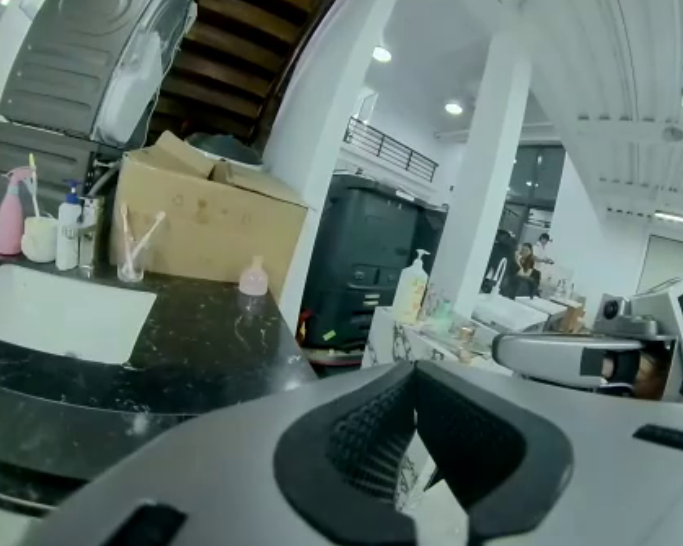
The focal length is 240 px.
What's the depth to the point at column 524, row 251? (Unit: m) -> 2.875 m
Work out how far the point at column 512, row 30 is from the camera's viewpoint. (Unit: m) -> 0.903 m
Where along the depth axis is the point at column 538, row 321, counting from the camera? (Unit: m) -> 1.370 m
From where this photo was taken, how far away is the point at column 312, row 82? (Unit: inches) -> 51.1 in
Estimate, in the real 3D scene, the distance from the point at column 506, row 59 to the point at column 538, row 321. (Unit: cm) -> 184.1 cm
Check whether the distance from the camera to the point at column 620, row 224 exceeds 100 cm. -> yes
